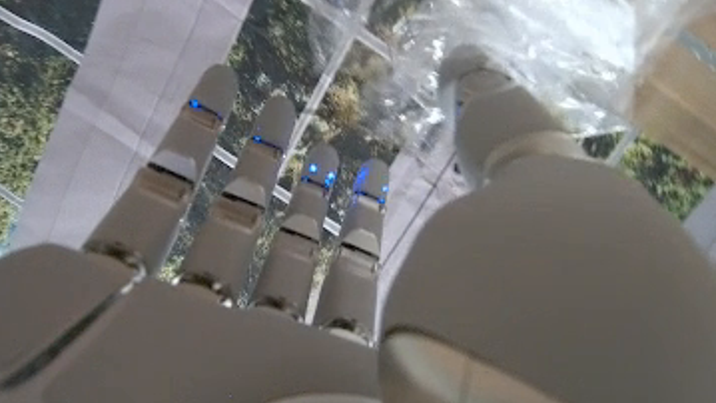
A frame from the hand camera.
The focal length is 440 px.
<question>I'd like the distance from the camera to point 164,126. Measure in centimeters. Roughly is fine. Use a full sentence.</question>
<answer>Point 164,126 is at a depth of 54 cm.</answer>
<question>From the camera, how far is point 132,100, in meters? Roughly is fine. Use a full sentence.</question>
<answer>Relative to the camera, point 132,100 sits at a depth of 0.53 m.</answer>
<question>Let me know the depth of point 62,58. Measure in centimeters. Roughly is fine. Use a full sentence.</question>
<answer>Relative to the camera, point 62,58 sits at a depth of 52 cm.</answer>
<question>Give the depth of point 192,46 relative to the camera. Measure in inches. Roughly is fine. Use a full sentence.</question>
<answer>The depth of point 192,46 is 20 in.</answer>
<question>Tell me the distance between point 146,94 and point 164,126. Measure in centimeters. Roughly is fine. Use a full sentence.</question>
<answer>Going straight from point 146,94 to point 164,126 covers 4 cm.</answer>
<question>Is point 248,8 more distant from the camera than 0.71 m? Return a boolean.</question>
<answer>false</answer>
